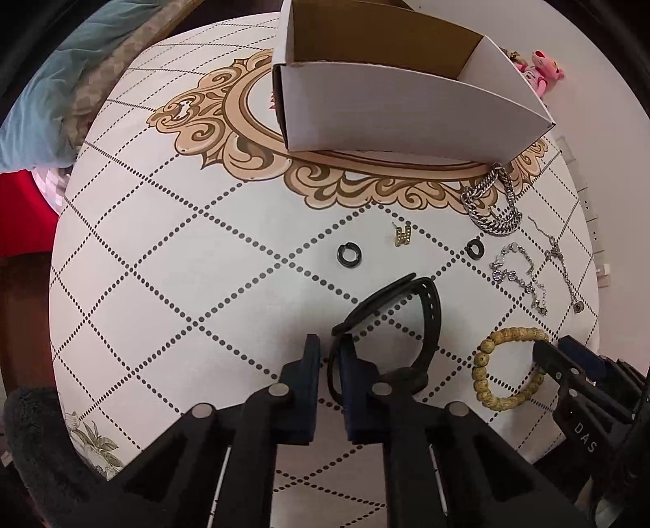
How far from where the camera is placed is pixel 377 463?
12.1 cm

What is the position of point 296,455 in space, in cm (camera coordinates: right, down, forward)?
(-1.8, 10.5, 11.9)

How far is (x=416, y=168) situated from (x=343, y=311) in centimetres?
10.8

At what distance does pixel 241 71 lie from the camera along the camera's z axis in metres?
0.160

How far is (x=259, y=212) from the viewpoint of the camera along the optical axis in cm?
14.0

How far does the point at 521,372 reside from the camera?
13.5 cm

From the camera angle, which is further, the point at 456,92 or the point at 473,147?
the point at 473,147

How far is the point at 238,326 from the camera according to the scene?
129mm

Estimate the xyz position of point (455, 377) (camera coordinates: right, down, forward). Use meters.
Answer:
(0.081, 0.063, 0.132)

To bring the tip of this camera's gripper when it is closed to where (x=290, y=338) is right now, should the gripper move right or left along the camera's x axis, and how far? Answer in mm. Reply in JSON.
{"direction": "left", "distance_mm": 19}

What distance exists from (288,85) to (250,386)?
15.6cm

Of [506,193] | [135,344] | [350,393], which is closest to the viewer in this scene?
[350,393]

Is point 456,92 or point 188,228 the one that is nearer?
point 456,92

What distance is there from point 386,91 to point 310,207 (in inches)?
3.12

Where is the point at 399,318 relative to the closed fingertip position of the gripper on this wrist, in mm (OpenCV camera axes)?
(41, -11, 5)

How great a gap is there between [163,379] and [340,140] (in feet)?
0.610

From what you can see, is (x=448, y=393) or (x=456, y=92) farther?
(x=448, y=393)

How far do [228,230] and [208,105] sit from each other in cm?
12.0

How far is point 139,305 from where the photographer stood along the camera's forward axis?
12.5 cm

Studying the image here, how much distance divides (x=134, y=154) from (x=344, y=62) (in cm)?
17.7

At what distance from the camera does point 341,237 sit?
14.1 centimetres

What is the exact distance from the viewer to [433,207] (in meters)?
0.148

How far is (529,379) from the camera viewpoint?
0.135m

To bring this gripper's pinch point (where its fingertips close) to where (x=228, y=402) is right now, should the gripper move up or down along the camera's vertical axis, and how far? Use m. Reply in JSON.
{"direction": "down", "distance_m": 0.037}

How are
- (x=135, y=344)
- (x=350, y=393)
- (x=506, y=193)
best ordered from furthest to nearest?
(x=506, y=193) > (x=135, y=344) > (x=350, y=393)

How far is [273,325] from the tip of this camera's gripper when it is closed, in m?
0.030

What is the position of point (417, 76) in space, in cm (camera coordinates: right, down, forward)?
(4.3, -9.4, 8.4)
